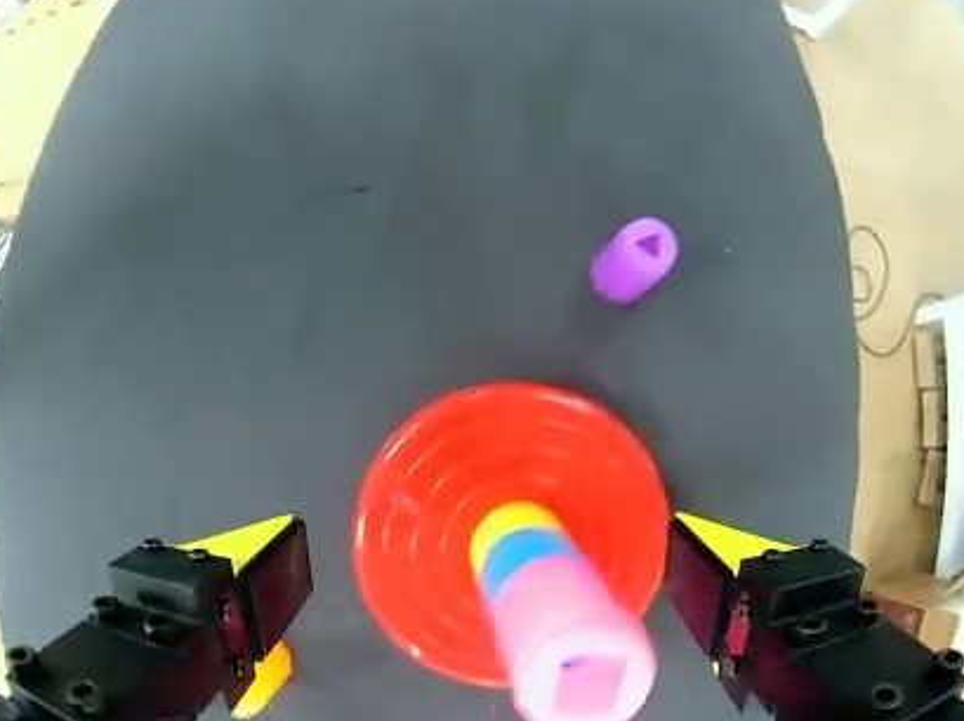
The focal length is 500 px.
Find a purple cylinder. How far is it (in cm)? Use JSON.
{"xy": [639, 253], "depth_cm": 24.2}
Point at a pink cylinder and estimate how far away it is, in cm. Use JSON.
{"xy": [576, 653], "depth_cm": 10.5}
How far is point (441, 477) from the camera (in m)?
0.24
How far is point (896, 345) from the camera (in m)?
1.13
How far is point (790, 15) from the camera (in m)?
1.22
